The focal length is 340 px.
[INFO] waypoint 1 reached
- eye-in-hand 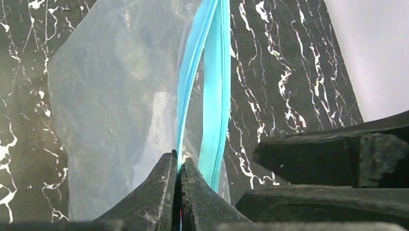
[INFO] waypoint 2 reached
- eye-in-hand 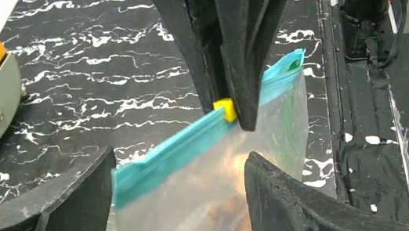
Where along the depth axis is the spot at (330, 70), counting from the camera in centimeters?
51 cm
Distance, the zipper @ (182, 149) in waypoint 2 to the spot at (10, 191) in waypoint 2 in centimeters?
50 cm
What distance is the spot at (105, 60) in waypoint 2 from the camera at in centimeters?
63 cm
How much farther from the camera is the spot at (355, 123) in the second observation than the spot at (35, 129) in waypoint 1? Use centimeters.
11 cm
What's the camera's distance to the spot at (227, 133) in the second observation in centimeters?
16 cm
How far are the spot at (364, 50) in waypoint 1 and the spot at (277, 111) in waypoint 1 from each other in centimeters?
33 cm
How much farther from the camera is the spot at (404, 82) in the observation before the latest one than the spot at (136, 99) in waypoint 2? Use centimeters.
18 cm
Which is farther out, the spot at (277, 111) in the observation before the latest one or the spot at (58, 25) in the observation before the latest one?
the spot at (277, 111) in the observation before the latest one
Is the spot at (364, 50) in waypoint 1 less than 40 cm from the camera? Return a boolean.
false
